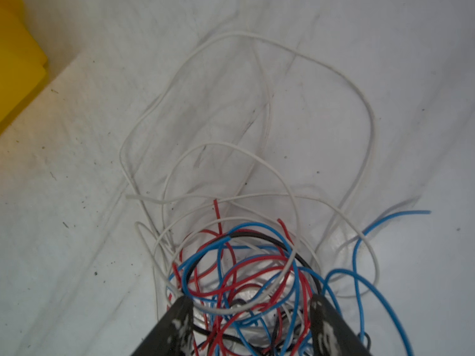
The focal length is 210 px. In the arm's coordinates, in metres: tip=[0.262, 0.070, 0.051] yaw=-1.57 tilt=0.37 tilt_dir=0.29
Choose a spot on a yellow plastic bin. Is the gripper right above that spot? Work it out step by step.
Yellow plastic bin: at (0, 57)
Going straight down, the gripper lands at: (257, 274)
Gap right in the image ≈ -0.115 m
Gap up in the image ≈ 0.104 m
Image right, in the arm's axes = (cos(yaw), sin(yaw)) = (cos(-1.57), sin(-1.57)) = (0.001, -1.000)
Image up, in the arm's axes = (-sin(yaw), cos(yaw)) = (1.000, 0.001)
Move = gap right * image right + gap up * image up = -0.115 * (0.001, -1.000) + 0.104 * (1.000, 0.001) = (0.104, 0.115) m
New position = tip + move = (0.262, 0.070) + (0.104, 0.115) = (0.366, 0.185) m
Length of the move = sqrt(0.104^2 + 0.115^2) = 0.155 m
Lined up (within 0.02 m)? 0.155 >= 0.02, so no
